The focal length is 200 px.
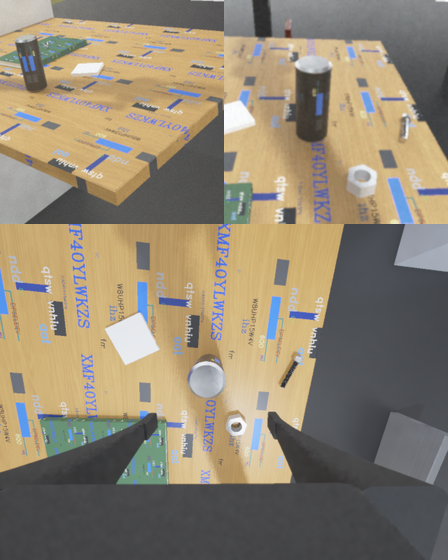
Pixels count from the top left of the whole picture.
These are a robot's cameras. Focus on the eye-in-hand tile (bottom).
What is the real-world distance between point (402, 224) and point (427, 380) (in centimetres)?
96.9

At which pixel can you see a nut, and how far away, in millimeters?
(238, 429), 427 millimeters

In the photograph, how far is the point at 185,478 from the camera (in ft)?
1.527

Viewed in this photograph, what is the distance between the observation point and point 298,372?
410mm

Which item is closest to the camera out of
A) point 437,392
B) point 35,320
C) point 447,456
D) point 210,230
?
point 210,230

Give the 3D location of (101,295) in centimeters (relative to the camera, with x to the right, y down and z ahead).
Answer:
(-21.9, -17.2, 35.6)

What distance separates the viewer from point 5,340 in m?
0.368

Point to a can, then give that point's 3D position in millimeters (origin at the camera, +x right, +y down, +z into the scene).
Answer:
(206,377), at (-23, -19, 268)

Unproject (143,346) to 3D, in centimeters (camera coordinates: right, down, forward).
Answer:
(-15.1, -8.6, 37.4)

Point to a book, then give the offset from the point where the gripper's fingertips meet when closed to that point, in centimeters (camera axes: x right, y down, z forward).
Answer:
(95, 428), offset (-25.2, 5.4, 25.4)

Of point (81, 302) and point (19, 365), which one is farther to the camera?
point (19, 365)

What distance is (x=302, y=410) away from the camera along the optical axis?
0.433m

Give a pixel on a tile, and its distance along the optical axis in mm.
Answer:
(132, 338), 369 mm

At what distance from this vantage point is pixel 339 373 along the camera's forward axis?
4.309 ft

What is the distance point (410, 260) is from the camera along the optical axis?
1.073 m

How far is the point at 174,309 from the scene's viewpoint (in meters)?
0.368

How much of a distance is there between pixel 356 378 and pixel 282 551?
157.3 centimetres

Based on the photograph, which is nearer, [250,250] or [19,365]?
[250,250]

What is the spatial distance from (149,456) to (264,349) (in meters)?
0.328

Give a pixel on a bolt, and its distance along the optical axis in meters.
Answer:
[292,370], 0.395 meters

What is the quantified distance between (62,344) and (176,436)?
281 millimetres

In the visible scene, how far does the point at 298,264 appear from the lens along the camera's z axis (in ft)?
1.171
